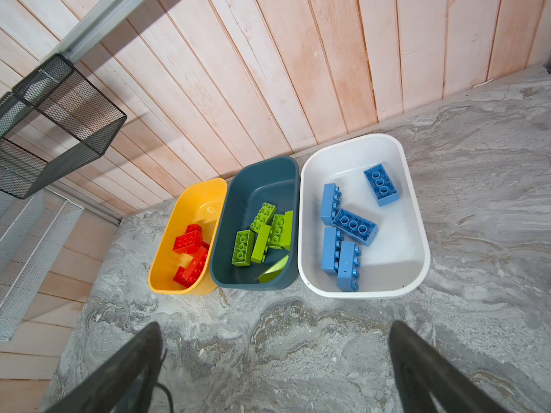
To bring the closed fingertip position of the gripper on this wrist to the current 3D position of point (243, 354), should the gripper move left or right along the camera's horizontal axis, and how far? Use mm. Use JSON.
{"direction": "left", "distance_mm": 54}

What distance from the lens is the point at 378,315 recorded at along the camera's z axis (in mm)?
322

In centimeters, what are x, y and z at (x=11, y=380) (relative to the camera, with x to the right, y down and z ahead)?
(-67.1, 41.6, 59.6)

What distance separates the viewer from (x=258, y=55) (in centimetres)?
42.4

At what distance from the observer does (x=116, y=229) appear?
0.87 metres

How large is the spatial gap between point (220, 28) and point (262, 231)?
0.34 m

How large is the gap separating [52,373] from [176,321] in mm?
501

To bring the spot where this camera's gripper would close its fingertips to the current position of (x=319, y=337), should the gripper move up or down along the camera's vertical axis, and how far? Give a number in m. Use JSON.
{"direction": "down", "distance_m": 0.132}

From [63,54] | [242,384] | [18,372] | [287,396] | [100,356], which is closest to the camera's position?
[287,396]

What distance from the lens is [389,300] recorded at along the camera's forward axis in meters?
0.32

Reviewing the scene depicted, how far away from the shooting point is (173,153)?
629 millimetres

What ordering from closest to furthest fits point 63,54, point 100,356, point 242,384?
point 242,384
point 63,54
point 100,356

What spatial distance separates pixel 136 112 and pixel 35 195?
1.281 ft

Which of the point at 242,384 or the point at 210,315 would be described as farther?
the point at 210,315

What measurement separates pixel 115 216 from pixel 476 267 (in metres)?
1.02

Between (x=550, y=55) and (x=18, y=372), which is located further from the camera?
(x=18, y=372)

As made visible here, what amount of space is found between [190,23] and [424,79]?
0.43 meters

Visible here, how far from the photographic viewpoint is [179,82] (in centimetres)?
47.3

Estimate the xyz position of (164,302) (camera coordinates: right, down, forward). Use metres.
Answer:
(-0.258, 0.207, 0.542)

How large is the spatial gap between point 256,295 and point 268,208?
0.16m

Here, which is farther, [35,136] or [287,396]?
[35,136]

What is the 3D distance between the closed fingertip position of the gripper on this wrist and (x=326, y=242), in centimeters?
28.6

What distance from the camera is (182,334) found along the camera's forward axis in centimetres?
47.0

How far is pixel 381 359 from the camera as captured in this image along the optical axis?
11.70 inches

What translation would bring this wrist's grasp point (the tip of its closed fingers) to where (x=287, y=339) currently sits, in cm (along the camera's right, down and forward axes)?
(1.7, 14.6, 27.1)

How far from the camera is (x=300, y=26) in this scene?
15.04 inches

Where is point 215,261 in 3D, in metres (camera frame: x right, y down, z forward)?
(-0.111, 0.095, 0.430)
